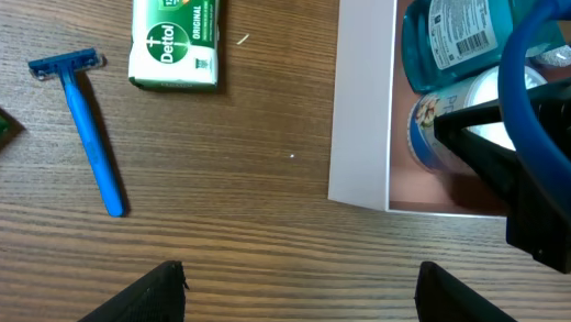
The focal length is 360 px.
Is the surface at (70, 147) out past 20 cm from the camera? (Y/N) Y
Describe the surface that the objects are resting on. They are on a brown surface with a wood grain.
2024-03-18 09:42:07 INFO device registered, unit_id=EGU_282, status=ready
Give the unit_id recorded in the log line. EGU_282
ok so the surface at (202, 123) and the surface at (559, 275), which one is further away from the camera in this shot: surface at (559, 275)
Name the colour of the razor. Blue
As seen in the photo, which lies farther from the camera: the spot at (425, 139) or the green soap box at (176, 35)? spot at (425, 139)
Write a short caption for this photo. Toiletries and an open box on a table
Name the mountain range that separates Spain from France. The Pyrenees separate Spain from France.
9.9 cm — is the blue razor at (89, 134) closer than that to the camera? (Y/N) N
